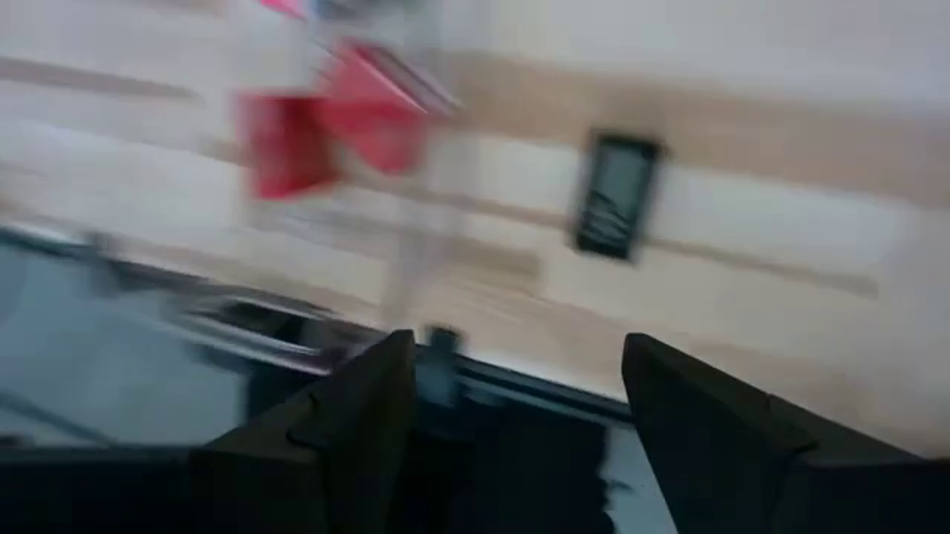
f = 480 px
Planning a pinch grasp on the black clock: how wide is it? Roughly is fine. 3 centimeters
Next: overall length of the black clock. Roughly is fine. 6 centimeters
